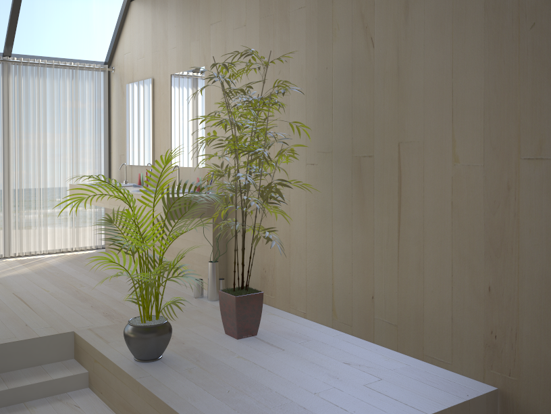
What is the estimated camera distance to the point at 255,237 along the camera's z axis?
11.6ft

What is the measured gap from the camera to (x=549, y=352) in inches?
106

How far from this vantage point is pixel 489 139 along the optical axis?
2845mm

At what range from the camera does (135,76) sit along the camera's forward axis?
6.22 meters

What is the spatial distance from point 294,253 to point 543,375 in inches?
71.6

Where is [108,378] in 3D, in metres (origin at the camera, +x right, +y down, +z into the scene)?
(-0.91, 0.92, 3.31)

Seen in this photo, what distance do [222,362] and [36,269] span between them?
3210 millimetres

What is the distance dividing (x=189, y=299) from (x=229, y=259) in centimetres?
47

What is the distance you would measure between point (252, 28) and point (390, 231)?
6.46 ft

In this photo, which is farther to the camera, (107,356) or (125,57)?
(125,57)

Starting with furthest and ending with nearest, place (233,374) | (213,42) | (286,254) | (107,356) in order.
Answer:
(213,42) → (286,254) → (107,356) → (233,374)

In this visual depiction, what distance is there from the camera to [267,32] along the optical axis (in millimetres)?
4250

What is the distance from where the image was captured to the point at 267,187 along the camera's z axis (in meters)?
3.40

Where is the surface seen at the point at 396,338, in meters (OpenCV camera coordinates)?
(0.68, 0.73, 3.42)

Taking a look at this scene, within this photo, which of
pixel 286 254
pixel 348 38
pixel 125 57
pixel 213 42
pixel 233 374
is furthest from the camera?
pixel 125 57

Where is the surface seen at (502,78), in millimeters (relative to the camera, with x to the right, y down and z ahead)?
(1058, -597, 2765)

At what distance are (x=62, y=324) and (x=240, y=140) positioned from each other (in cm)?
169

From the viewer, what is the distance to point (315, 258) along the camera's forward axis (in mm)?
3961

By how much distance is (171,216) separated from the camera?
3.37m

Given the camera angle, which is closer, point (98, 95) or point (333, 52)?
point (333, 52)

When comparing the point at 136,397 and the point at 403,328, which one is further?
the point at 403,328

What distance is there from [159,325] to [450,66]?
6.60ft

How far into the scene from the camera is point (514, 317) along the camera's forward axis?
281 centimetres
